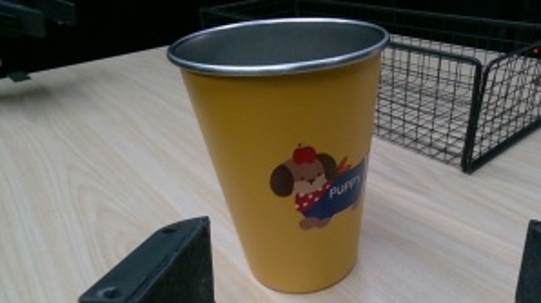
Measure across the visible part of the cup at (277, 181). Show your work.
Physical span ≈ 13.2 cm
Edge pixels: (277, 19), (277, 289)
Apparent span = 289 - 19 = 270 px
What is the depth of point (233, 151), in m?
0.15
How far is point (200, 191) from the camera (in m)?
0.28
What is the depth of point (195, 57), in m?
0.17
